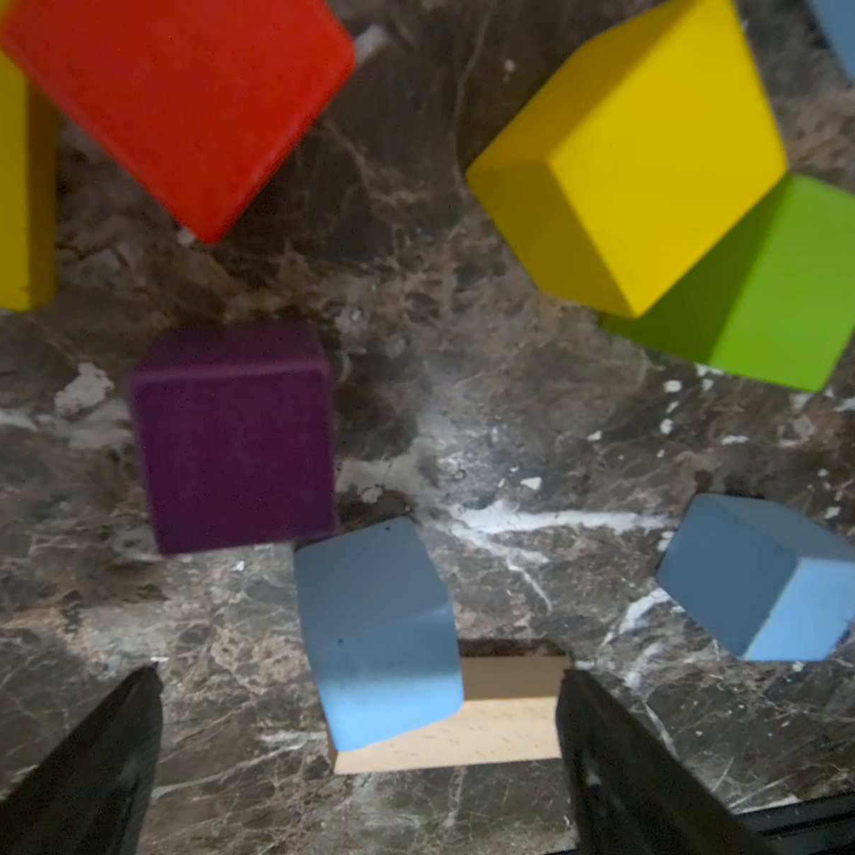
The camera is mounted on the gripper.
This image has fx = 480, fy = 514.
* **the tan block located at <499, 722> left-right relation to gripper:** Right
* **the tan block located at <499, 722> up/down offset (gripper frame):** 4.2 cm down
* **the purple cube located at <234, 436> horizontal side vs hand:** Left
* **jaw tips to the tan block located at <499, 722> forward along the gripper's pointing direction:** 2.2 cm
